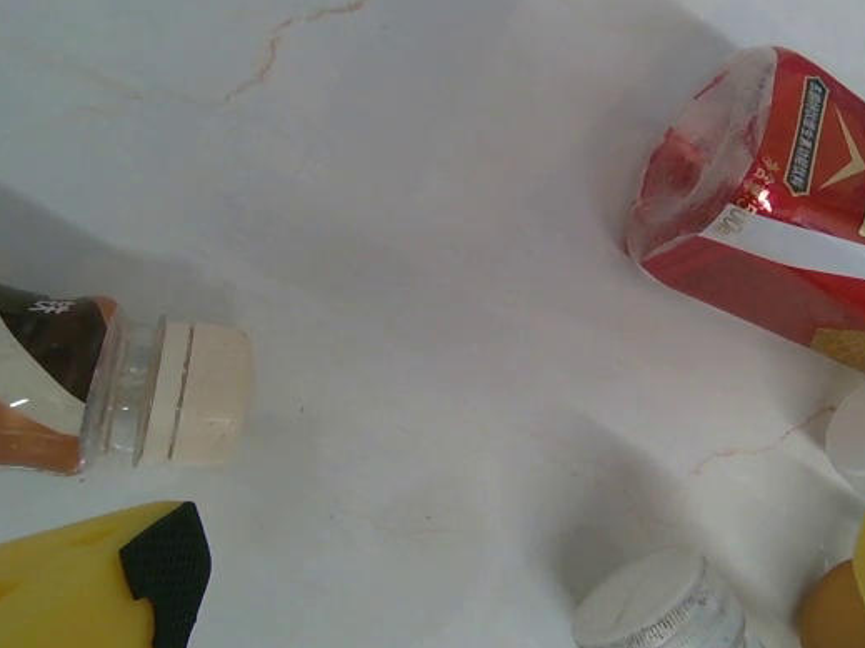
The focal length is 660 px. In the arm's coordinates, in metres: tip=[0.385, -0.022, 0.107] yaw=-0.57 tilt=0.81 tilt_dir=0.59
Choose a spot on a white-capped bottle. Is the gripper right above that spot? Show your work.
White-capped bottle: at (669, 625)
Where the gripper would land: (396, 508)
Error right in the picture ≈ 0.054 m
Error up in the picture ≈ -0.026 m
Picture right, in the arm's axes = (cos(yaw), sin(yaw)) = (cos(-0.57), sin(-0.57)) = (0.842, -0.540)
Picture up, in the arm's axes = (-sin(yaw), cos(yaw)) = (0.540, 0.842)
Move = error right × picture right + error up × picture up = 0.054 × (0.842, -0.540) + (-0.026) × (0.540, 0.842) = (0.031, -0.051) m
Target = tip + move = (0.385, -0.022) + (0.031, -0.051) = (0.416, -0.073) m
Distance to move = √(0.031² + (-0.051)²) = 0.060 m
Lined up (within 0.02 m)? 0.060 ≥ 0.02, so no
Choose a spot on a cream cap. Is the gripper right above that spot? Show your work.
Cream cap: at (204, 395)
Where the gripper would land: (396, 508)
Error right in the picture ≈ -0.048 m
Error up in the picture ≈ 0.024 m
Picture right, in the arm's axes = (cos(yaw), sin(yaw)) = (cos(-0.57), sin(-0.57)) = (0.842, -0.540)
Picture up, in the arm's axes = (-sin(yaw), cos(yaw)) = (0.540, 0.842)
Move = error right × picture right + error up × picture up = -0.048 × (0.842, -0.540) + 0.024 × (0.540, 0.842) = (-0.027, 0.046) m
Target = tip + move = (0.385, -0.022) + (-0.027, 0.046) = (0.358, 0.024) m
Distance to move = √((-0.027)² + 0.046²) = 0.053 m
Lined up (within 0.02 m)? 0.053 ≥ 0.02, so no
